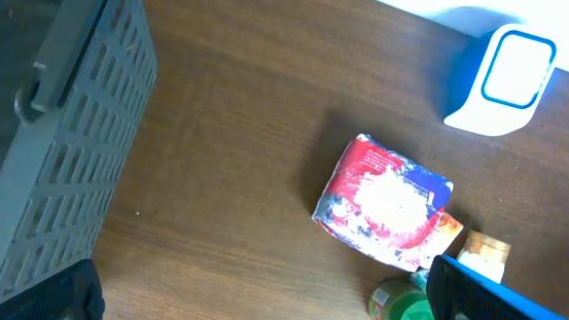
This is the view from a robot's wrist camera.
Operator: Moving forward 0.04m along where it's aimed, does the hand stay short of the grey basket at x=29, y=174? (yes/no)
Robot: Yes.
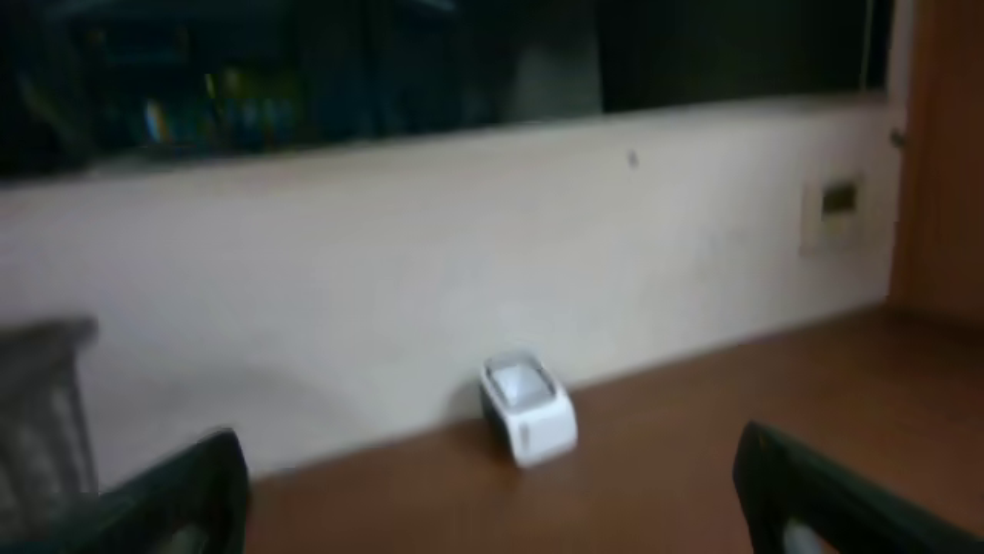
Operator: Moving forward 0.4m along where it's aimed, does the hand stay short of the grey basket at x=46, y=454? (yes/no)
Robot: No.
